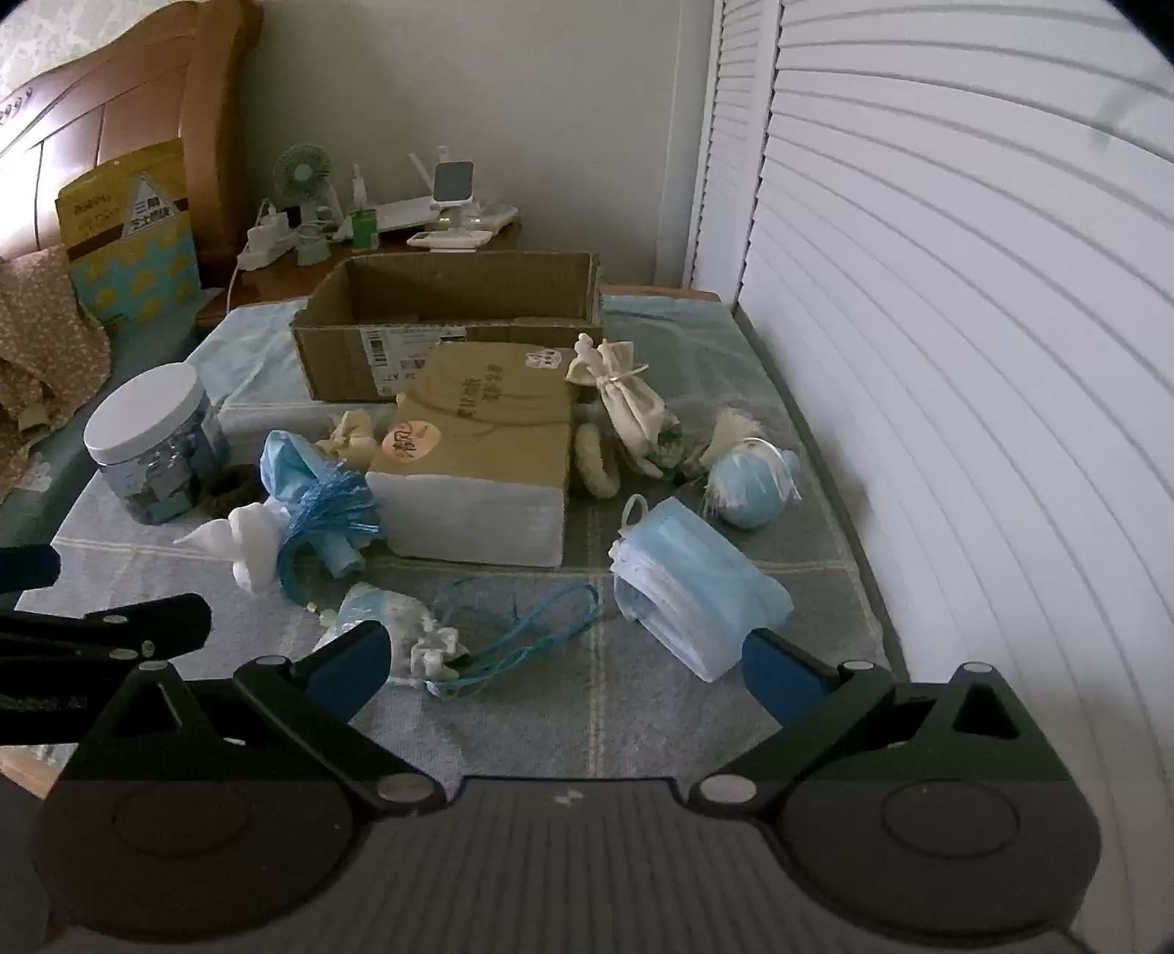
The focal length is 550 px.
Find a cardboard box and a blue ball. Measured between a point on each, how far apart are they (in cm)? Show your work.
Cardboard box: at (470, 478), depth: about 24.3 cm
Blue ball: at (748, 492), depth: about 27.7 cm
Offset in the image plane: about 13.8 cm
Depth offset = 27.7 - 24.3 = 3.4 cm
Straight-line distance = sqrt(offset in the image plane^2 + depth offset^2) = sqrt(13.8^2 + 3.4^2) = 14.2 cm
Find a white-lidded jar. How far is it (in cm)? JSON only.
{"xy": [152, 439], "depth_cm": 26.2}
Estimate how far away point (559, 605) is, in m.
0.266
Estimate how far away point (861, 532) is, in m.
0.309
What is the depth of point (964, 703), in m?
0.068
